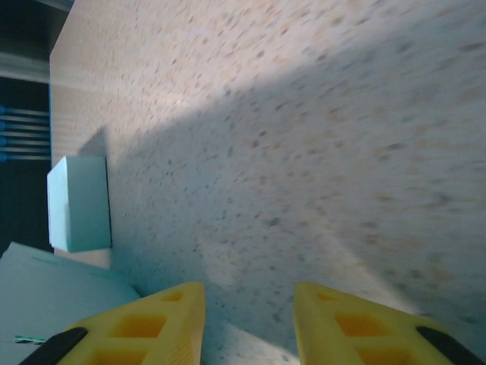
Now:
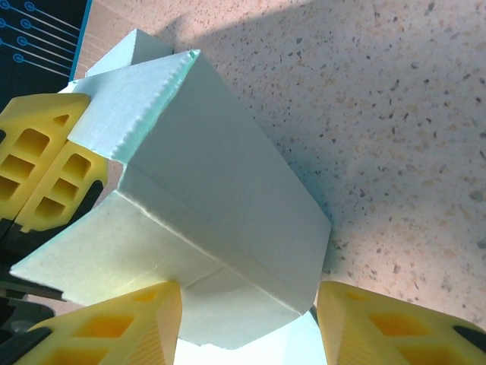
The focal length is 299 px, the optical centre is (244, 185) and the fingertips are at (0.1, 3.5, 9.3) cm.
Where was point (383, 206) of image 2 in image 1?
[234, 318]
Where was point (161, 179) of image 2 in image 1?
out of view
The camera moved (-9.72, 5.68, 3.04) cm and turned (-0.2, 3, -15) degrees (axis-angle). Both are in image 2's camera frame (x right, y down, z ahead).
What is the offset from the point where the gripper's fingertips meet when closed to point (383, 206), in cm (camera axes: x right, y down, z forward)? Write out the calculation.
In image 1: (234, 318)
Lens distortion: small
Without the rotation = (234, 318) rotated by (0.2, -3, 15) degrees = (184, 308)
Shift in x = 184 - 383 = -199 px
Pixels from centre = 184 - 244 = -60 px
Depth = (focal length * move right - pixels from centre * move ahead) / shift = (299 * (-9.72) - (-60) * 3.04) / (-199) = (-2906.28 - (-182.4)) / (-199) = -2723.88 / (-199) = 13.7 cm
Right of the camera = (x - centre x) * depth / focal length = (383 - 244) * 13.7 / 299 = 6.4 cm
Down from the camera = (y - centre y) * depth / focal length = (206 - 185) * 13.7 / 299 = 1.0 cm
From the fingertips = (right, down, depth) - fingertips = (6.4, 1.0, 13.7) - (0.1, 3.5, 9.3) = (6.3, -2.5, 4.4) cm
Between the fingers? no
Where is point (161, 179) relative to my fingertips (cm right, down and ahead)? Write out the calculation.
In image 1: out of view, so can't triangulate
Estimated depth ≈ 7.3 cm
Right of the camera = (x - centre x) * depth / focal length = (161 - 244) * 7.3 / 299 = -2.0 cm
Down from the camera = (y - centre y) * depth / focal length = (179 - 185) * 7.3 / 299 = -0.1 cm
From the fingertips = (right, down, depth) - fingertips = (-2.0, -0.1, 7.3) - (0.1, 3.5, 9.3) = (-2.1, -3.6, -2.0) cm
Between the fingers? no
